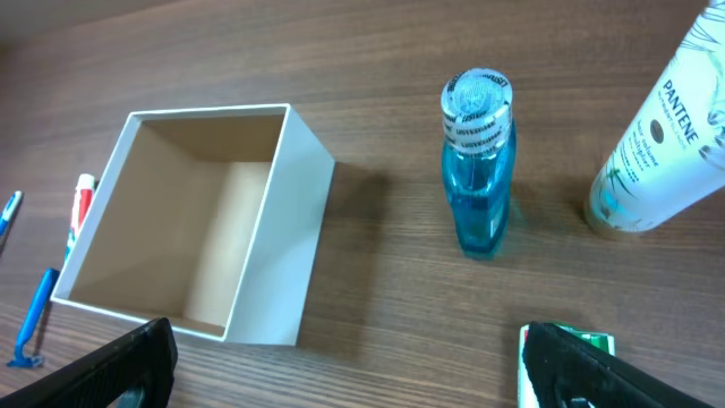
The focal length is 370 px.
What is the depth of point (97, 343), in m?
0.40
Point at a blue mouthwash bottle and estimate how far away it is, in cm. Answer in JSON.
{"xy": [477, 98], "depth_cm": 16.4}
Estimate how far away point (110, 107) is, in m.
0.55
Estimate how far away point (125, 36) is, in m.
0.61
